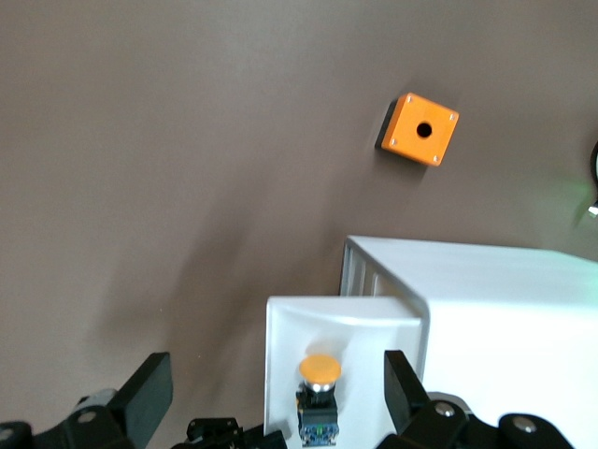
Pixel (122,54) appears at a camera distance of 0.47 m.
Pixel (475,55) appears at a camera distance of 0.52 m.
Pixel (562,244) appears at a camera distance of 0.60 m.
